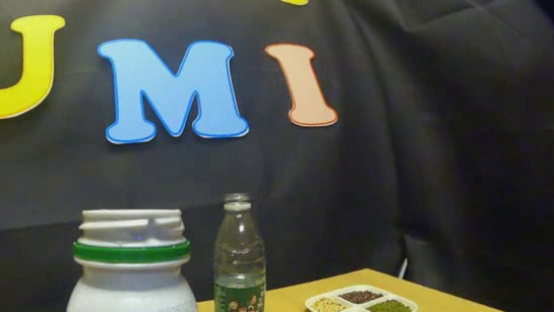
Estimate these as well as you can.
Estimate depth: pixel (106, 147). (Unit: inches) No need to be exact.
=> Pixel (106, 147) sits about 25 inches away.
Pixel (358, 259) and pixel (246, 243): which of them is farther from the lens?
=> Pixel (358, 259) is further.
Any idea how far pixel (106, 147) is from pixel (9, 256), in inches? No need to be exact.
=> Looks like 14 inches.
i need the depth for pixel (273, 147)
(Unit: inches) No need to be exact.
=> Roughly 34 inches.
